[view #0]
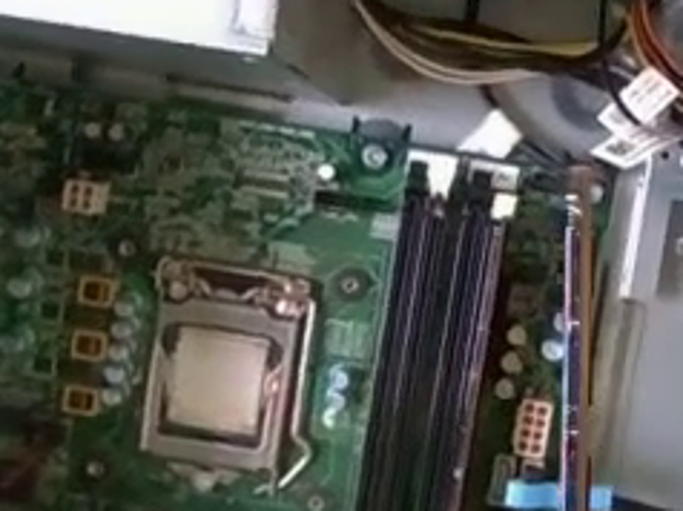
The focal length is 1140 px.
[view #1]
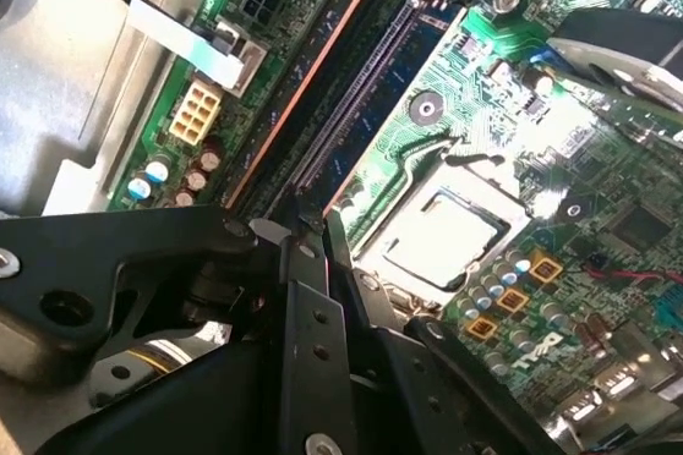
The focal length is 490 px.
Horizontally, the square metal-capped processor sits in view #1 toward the right.
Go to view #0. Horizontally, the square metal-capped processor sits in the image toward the left.
